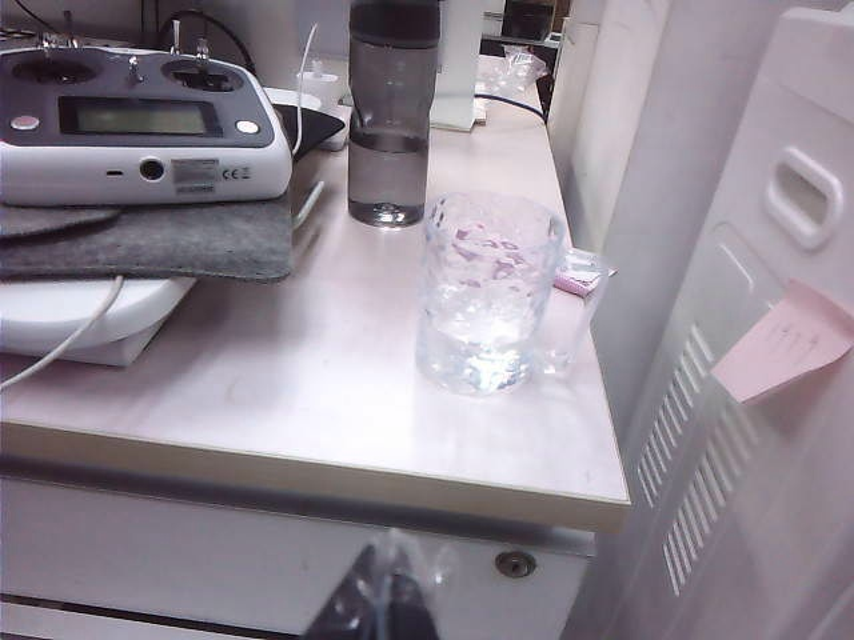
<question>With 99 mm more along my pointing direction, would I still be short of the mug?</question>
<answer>Yes</answer>
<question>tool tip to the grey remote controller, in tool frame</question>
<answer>Left by 171 mm, up by 7 mm and forward by 299 mm</answer>
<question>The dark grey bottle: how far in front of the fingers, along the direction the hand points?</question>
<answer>~445 mm</answer>
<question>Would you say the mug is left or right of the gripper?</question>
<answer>Right</answer>
